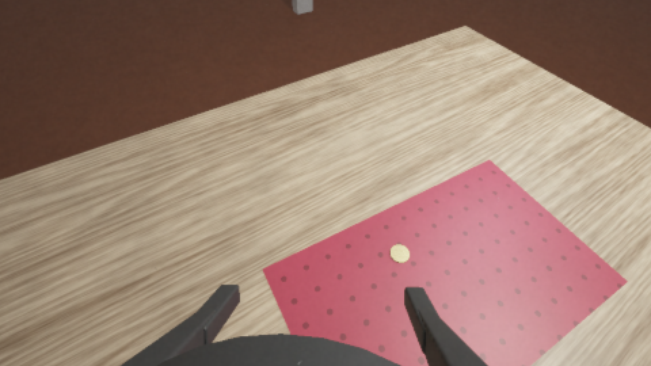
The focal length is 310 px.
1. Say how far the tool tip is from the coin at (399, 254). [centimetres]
21.5
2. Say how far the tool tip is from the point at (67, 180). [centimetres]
41.8
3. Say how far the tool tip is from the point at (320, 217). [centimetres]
22.9
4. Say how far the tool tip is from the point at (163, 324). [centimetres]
23.1
